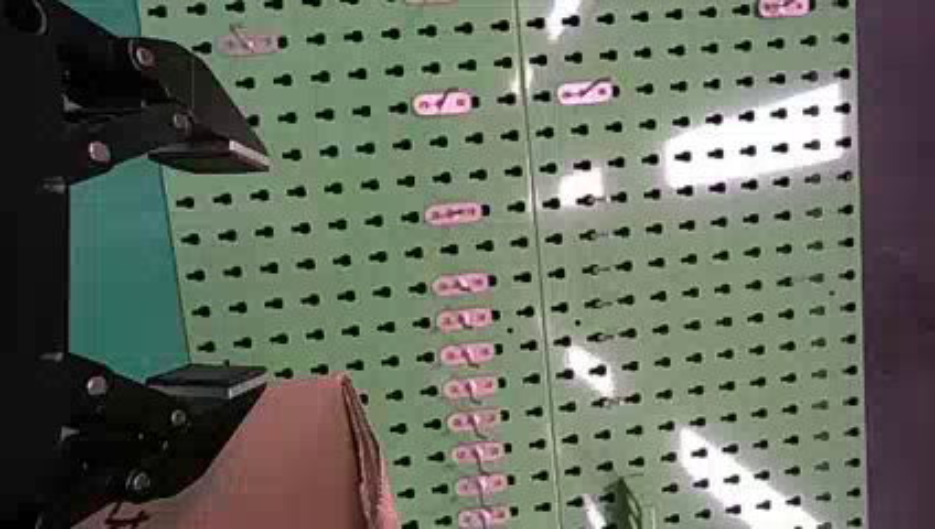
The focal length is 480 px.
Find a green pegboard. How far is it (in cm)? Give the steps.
Pixel: (664, 241)
Edges: (179, 264), (858, 264)
Size in pixels = 858 − 179 = 679 px
True size ≈ 96.4 cm
Distance from the camera = focal length × true size ÷ size in pixels = 480 × 96.4 ÷ 679 = 68.1 cm
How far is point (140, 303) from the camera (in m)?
0.633
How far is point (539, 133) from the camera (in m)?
0.656
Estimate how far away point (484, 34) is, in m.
0.632
